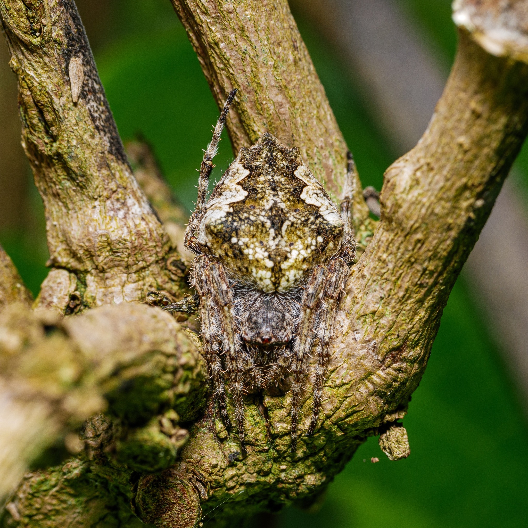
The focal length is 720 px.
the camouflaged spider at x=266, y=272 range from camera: 6.1 cm
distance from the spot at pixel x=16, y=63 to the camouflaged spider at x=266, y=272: 2.7 cm
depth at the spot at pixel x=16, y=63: 5.8 cm
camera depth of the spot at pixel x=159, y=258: 6.4 cm
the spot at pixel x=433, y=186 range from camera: 4.9 cm
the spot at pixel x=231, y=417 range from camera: 6.0 cm
